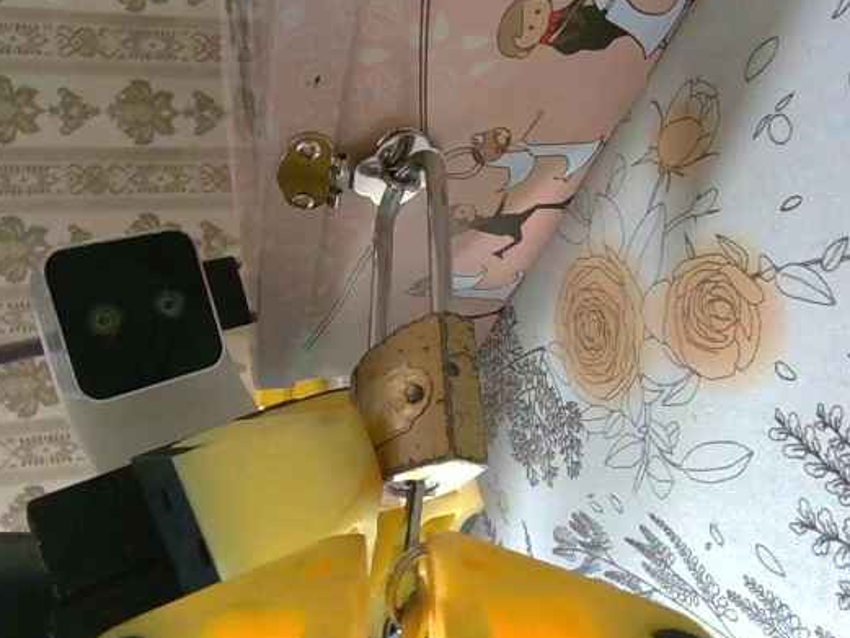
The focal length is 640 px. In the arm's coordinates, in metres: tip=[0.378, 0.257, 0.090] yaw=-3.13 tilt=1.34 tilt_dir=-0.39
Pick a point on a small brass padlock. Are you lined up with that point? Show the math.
Small brass padlock: pixel (425, 397)
Where the gripper would land if lowered vertically: (807, 511)
Offset right in the picture ≈ -0.009 m
Offset up in the picture ≈ 0.023 m
Picture right, in the arm's axes = (cos(yaw), sin(yaw)) = (cos(-3.13), sin(-3.13)) = (-1.000, -0.012)
Picture up, in the arm's axes = (-sin(yaw), cos(yaw)) = (0.012, -1.000)
Move = offset right * picture right + offset up * picture up = -0.009 * (-1.000, -0.012) + 0.023 * (0.012, -1.000) = (0.009, -0.023) m
Target = tip + move = (0.378, 0.257) + (0.009, -0.023) = (0.387, 0.234) m
Distance to move = sqrt(0.009^2 + (-0.023)^2) = 0.025 m
Lined up (within 0.02 m)? 0.025 >= 0.02, so no
